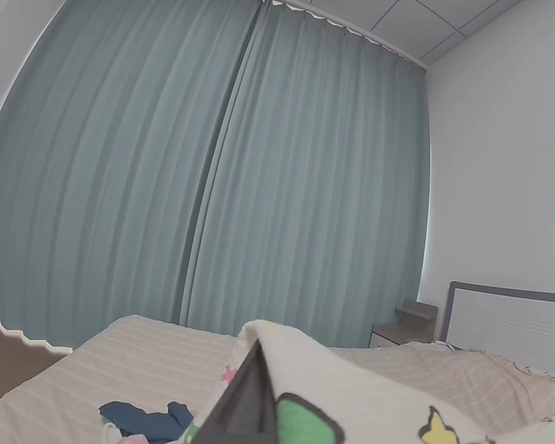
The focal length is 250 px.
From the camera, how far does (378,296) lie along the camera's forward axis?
171.9cm

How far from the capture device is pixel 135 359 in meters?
0.772

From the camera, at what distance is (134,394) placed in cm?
57.5

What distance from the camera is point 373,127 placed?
5.844ft

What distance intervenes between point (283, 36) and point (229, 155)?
1.103 meters

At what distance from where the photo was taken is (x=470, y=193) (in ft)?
4.873

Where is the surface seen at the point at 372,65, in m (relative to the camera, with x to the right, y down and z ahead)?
(0.830, -1.353, 1.840)

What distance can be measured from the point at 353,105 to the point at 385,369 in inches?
69.31

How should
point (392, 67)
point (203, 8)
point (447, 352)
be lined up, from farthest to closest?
1. point (392, 67)
2. point (203, 8)
3. point (447, 352)

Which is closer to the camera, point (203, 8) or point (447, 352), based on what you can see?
point (447, 352)

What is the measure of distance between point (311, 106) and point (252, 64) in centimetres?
51.1

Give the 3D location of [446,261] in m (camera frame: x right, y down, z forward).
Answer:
(1.238, 0.307, 1.606)

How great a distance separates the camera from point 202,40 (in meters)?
1.443

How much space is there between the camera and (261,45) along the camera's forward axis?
5.148 feet

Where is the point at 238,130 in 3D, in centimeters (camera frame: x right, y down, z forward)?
(-24.7, -57.0, 147.8)

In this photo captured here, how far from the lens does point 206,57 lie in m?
1.441

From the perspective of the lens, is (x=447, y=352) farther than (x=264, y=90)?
No

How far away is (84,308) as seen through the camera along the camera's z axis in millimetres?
1189

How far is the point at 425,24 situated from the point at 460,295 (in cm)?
217.7

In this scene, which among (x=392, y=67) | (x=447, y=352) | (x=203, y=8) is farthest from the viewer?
(x=392, y=67)

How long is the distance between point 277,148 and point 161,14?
1367 mm

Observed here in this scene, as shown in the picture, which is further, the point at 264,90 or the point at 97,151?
the point at 264,90

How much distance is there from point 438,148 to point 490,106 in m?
0.569
